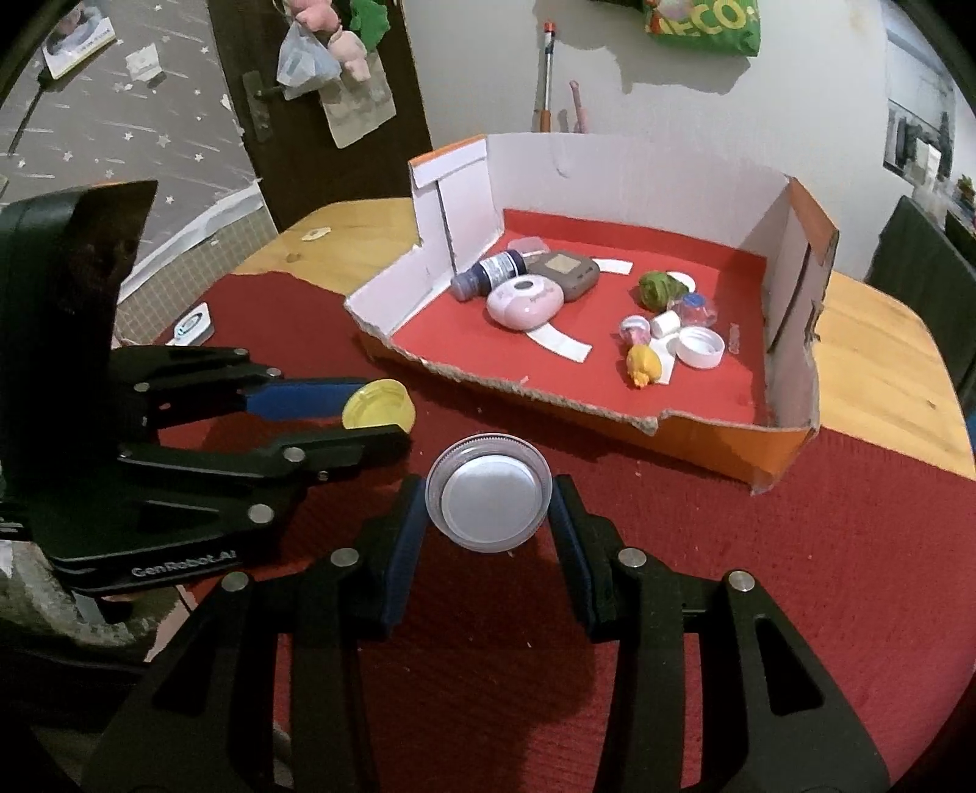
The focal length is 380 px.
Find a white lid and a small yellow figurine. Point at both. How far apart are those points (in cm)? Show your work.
White lid: at (489, 488), depth ≈ 12.4 cm
Small yellow figurine: at (645, 370), depth ≈ 19.7 cm
Offset in the image plane ≈ 9.8 cm
Depth offset = 19.7 - 12.4 = 7.3 cm
Distance = √(offset in the image plane² + depth offset²) = √(9.8² + 7.3²) = 12.2 cm
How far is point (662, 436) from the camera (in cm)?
15.7
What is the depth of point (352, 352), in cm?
28.0
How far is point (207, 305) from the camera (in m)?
0.384
